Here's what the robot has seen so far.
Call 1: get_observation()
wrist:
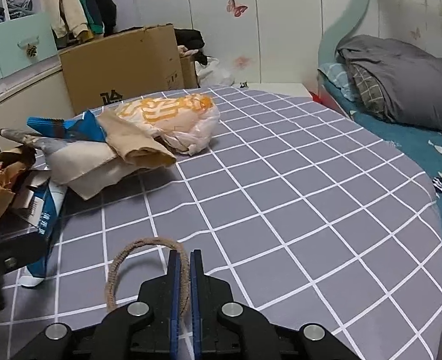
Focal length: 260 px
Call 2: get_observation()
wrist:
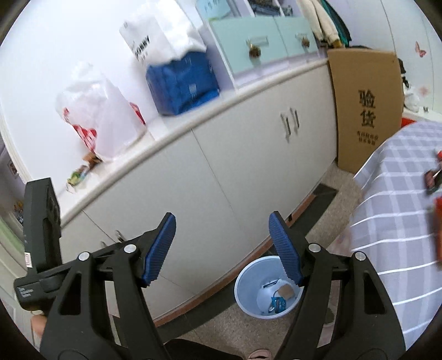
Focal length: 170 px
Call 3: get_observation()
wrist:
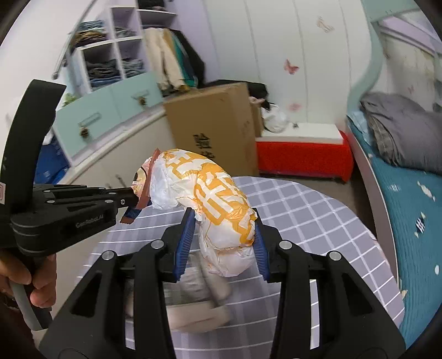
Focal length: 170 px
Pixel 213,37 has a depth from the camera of one hundred seventeen centimetres.
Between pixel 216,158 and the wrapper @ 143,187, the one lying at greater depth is pixel 216,158.
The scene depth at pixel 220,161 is one hundred four centimetres.
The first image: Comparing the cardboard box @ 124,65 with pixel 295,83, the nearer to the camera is the cardboard box @ 124,65.
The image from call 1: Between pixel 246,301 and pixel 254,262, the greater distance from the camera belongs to pixel 254,262.
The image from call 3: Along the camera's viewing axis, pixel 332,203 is twenty-six centimetres out.
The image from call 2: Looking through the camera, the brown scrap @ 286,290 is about sixty centimetres away.
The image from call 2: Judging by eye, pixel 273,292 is sixty-three centimetres from the camera.
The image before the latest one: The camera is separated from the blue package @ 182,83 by fifty-two centimetres.
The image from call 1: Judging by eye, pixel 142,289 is nine centimetres from the camera.
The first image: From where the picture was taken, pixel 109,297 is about thirteen centimetres away.
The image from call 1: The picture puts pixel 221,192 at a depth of twenty-one centimetres.
